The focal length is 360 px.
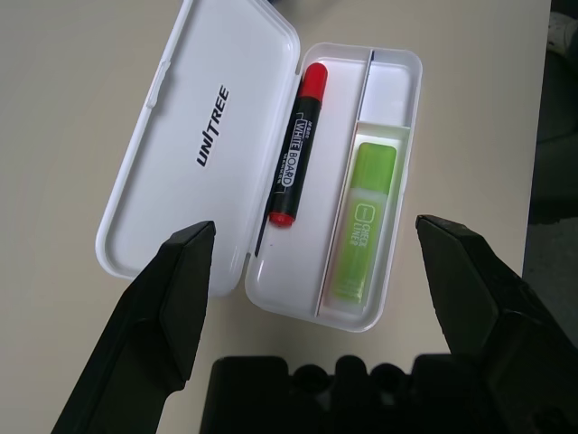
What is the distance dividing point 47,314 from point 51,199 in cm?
8.7

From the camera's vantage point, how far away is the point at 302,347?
22.0cm

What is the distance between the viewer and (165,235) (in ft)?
0.634

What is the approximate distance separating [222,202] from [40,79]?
22.8 cm

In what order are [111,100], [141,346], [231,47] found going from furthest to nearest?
[111,100], [231,47], [141,346]

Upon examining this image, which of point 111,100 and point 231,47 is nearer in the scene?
point 231,47

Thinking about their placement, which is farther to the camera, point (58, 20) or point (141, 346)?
point (58, 20)

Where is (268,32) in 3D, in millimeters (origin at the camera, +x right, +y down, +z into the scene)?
(-15, -132, 249)

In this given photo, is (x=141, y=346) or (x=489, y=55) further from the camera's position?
(x=489, y=55)

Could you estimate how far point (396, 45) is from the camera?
0.276 meters

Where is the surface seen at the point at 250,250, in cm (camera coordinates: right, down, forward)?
(-2.6, 2.0, 23.0)

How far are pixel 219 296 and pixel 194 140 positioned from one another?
0.094 metres

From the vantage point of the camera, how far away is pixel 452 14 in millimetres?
277

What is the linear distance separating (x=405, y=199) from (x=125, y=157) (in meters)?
0.174

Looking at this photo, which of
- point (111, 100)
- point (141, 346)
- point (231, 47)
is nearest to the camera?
point (141, 346)

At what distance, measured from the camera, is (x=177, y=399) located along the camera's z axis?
0.220m

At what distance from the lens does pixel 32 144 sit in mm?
288

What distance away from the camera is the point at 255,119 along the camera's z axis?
9.46 inches

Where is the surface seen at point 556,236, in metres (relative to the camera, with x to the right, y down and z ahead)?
(0.582, 0.038, 0.766)

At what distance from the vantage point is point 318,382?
2.49 inches

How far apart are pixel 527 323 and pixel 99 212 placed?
27.2 cm

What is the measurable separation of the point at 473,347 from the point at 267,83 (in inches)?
8.55

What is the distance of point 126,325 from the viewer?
0.074 meters
